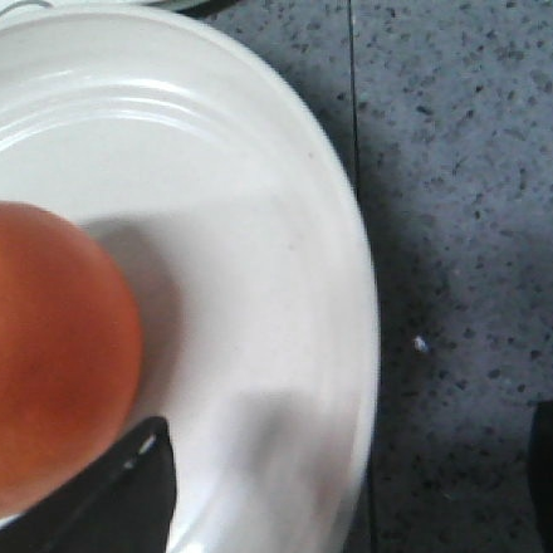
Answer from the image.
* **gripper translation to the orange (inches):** left 2.3 / up 0.9 / forward 0.4
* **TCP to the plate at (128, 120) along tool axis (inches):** 3.4
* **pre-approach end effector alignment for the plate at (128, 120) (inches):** left 2.5 / up 2.1
